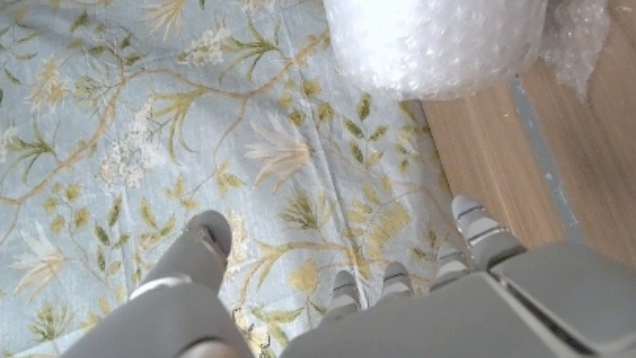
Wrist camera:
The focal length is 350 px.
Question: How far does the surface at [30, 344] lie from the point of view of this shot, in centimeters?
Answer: approx. 53.8 cm

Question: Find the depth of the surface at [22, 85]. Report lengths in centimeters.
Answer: approx. 71.4 cm

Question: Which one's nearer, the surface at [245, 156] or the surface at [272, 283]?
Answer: the surface at [272, 283]

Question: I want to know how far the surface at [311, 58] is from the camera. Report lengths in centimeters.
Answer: approx. 58.9 cm

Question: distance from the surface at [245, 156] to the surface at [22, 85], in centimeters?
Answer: approx. 49.9 cm

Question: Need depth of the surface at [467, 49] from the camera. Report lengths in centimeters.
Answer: approx. 18.3 cm

